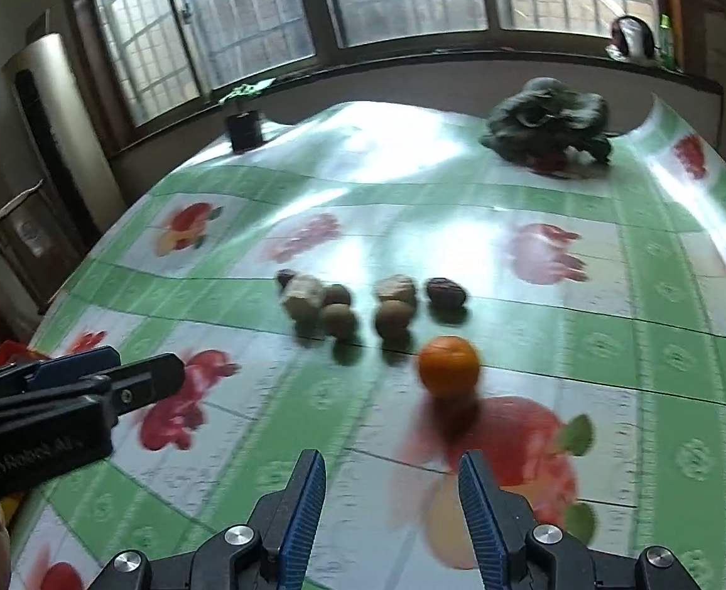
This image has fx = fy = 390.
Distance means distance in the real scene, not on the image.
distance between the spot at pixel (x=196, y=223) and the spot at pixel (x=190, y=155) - 146.6 cm
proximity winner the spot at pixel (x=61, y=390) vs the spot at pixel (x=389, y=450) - The spot at pixel (x=61, y=390)
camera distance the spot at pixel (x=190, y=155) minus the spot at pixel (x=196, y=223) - 119.2 cm
